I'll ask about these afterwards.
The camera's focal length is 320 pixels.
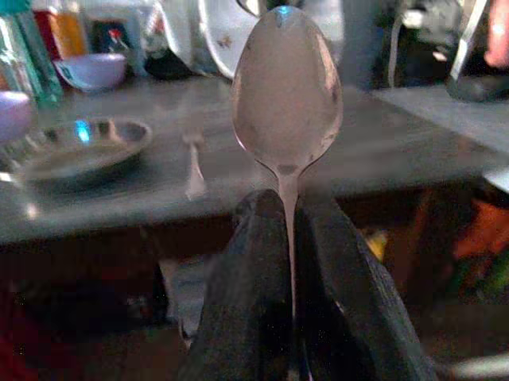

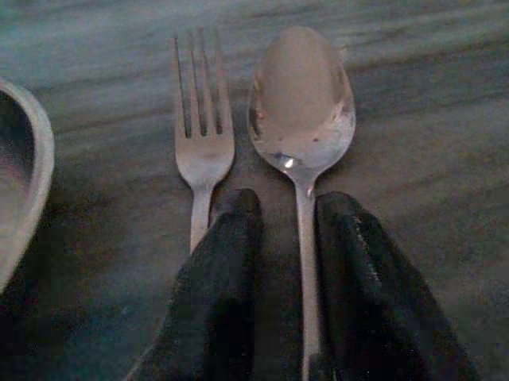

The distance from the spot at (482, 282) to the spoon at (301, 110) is 78 millimeters.
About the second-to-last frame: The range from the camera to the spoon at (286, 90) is 117 millimeters.
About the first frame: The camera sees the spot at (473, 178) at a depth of 327 millimeters.
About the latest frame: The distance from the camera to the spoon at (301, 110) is 121 millimeters.
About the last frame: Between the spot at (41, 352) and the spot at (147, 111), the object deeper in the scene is the spot at (147, 111).
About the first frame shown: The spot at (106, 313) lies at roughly 965 millimeters from the camera.
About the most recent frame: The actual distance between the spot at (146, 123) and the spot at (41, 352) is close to 80 millimeters.
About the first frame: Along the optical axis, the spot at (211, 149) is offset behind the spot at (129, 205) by 93 millimeters.
